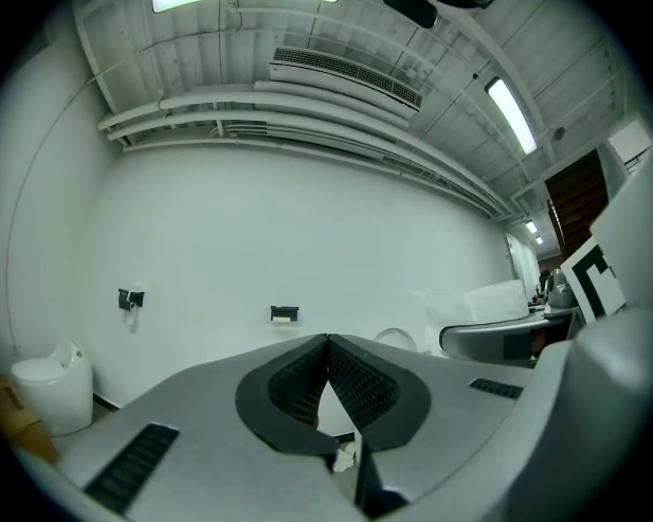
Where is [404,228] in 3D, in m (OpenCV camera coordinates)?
(0.818, -0.342, 1.554)

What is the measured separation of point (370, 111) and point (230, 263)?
1725 mm

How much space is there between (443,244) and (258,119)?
2352 mm

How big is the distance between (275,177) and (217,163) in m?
0.600

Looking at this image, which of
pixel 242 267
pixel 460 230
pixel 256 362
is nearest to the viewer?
pixel 256 362

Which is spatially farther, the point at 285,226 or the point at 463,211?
the point at 463,211

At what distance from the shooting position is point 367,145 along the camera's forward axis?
1440 millimetres

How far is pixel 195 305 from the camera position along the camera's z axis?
0.906 metres

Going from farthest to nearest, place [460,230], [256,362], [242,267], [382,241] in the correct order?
[460,230] → [382,241] → [242,267] → [256,362]

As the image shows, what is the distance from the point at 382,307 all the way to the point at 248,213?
1.333 meters

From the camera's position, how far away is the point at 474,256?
6.099 feet

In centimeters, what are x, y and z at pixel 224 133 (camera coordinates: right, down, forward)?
(-100.2, -124.8, 116.0)

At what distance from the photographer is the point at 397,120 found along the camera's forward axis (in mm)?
1132

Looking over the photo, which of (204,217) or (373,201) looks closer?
(204,217)

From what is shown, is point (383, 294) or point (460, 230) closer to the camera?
point (383, 294)

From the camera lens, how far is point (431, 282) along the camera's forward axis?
148.2cm

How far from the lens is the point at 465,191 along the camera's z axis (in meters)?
1.886

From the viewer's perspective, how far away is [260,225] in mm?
1167

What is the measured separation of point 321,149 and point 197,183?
4.036 ft

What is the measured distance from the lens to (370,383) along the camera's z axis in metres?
0.067

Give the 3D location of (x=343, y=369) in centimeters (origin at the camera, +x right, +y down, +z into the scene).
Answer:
(1.0, 6.7, 8.8)

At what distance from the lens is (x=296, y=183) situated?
1.345 meters

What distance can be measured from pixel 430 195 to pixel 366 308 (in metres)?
1.775
